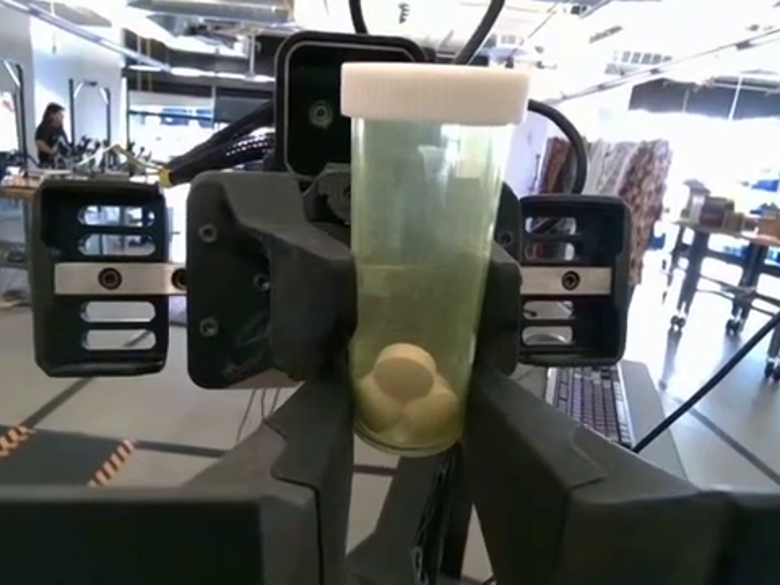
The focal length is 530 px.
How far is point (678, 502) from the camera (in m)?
0.04
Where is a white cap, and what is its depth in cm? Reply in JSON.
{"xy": [413, 91], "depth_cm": 7.3}
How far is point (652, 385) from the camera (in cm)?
115.7
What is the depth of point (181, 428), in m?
2.57
